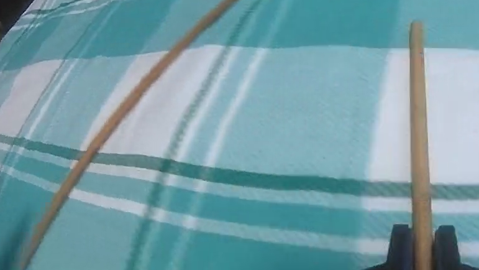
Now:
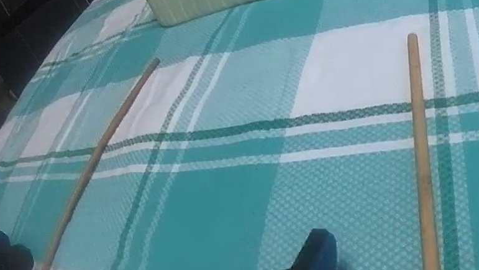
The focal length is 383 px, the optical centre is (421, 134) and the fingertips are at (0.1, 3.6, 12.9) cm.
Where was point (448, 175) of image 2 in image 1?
out of view
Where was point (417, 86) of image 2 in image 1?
out of view
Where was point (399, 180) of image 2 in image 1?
out of view
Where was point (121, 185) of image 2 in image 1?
[109, 227]
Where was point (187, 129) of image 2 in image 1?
[206, 161]
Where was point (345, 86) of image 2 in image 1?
[445, 145]
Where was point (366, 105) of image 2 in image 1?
out of view
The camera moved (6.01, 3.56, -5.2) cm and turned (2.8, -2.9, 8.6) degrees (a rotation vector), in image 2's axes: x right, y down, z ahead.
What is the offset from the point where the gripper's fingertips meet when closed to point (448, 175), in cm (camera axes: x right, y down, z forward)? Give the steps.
In image 1: out of view, so can't triangulate
Depth ≈ 16.0 cm
Right of the camera = (x − centre x) × depth / focal length = (448 − 421) × 16.0 / 383 = 1.1 cm
Down from the camera = (y − centre y) × depth / focal length = (175 − 134) × 16.0 / 383 = 1.7 cm
From the fingertips = (right, down, depth) − fingertips = (1.1, 1.7, 16.0) − (0.1, 3.6, 12.9) = (1.0, -1.9, 3.1) cm
Between the fingers? no
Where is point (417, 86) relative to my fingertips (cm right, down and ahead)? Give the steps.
In image 1: out of view, so can't triangulate
Depth ≈ 19.7 cm
Right of the camera = (x − centre x) × depth / focal length = (417 − 421) × 19.7 / 383 = -0.2 cm
Down from the camera = (y − centre y) × depth / focal length = (86 − 134) × 19.7 / 383 = -2.5 cm
From the fingertips = (right, down, depth) − fingertips = (-0.2, -2.5, 19.7) − (0.1, 3.6, 12.9) = (-0.3, -6.1, 6.8) cm
Between the fingers? no
